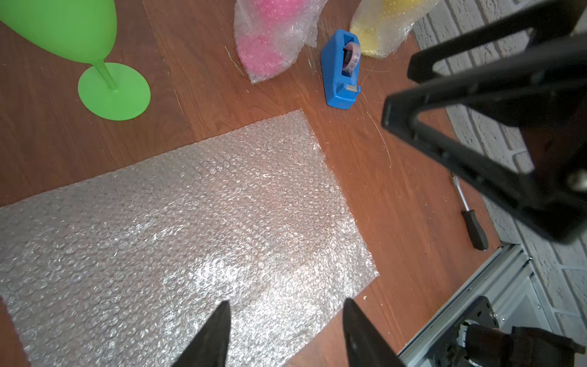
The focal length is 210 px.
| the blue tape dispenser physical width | 6 cm |
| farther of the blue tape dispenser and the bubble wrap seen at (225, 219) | the blue tape dispenser |
